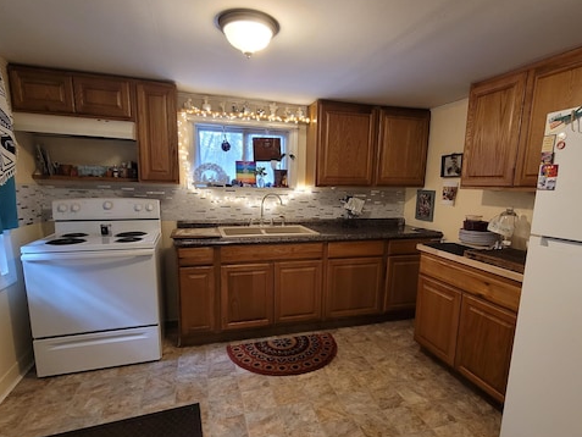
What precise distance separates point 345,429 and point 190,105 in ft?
9.11

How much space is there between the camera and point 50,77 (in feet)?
7.75

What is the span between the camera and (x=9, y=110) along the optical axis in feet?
7.07

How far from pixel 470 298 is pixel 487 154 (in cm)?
105

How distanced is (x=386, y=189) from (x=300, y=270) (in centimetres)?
149

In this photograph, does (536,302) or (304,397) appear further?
(304,397)

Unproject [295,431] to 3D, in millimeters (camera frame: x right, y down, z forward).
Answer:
(30, 1185, 1665)

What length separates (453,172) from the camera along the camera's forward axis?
2.90m

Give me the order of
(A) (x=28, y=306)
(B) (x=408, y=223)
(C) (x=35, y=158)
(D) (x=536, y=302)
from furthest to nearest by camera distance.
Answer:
1. (B) (x=408, y=223)
2. (C) (x=35, y=158)
3. (A) (x=28, y=306)
4. (D) (x=536, y=302)

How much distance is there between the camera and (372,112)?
3.10 m

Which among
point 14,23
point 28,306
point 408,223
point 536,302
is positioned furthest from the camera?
point 408,223

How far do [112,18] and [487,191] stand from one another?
2780 millimetres

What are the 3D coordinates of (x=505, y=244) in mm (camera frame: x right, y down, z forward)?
(1594, 202, 2271)

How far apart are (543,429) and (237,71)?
8.86ft

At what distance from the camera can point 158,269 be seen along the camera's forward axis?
2532mm

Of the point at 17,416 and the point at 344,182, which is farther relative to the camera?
the point at 344,182

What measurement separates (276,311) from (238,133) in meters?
1.75

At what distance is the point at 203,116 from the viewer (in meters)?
2.99

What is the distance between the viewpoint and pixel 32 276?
2.06 m

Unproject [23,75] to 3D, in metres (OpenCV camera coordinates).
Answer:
(-1.86, -0.99, 2.32)

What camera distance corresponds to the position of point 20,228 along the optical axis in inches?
90.1

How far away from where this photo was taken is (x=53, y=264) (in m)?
2.08
